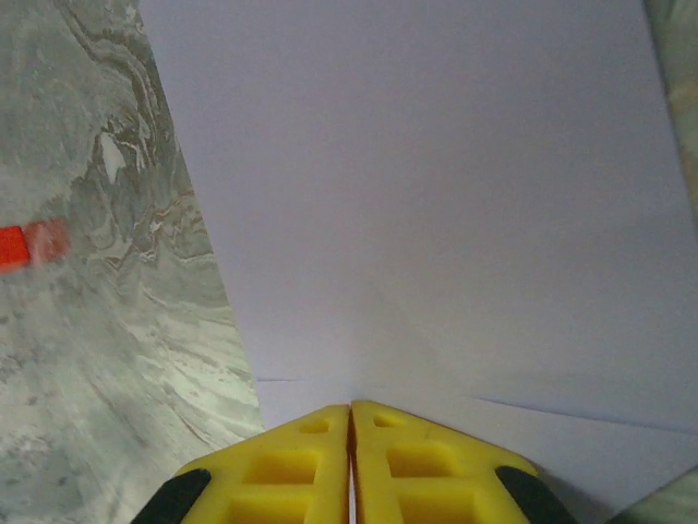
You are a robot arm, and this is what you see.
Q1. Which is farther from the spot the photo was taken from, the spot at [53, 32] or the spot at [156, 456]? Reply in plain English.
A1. My answer is the spot at [156, 456].

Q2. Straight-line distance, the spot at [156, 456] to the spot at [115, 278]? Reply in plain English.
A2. Roughly 10.3 cm.

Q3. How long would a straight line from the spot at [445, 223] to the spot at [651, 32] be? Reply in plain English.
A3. 3.3 cm

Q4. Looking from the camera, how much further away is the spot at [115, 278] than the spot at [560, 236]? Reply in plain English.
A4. Depth difference is 14.2 cm.

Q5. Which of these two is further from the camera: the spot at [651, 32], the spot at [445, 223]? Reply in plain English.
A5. Farther: the spot at [445, 223]

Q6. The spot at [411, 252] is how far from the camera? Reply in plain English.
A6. About 7.2 cm.

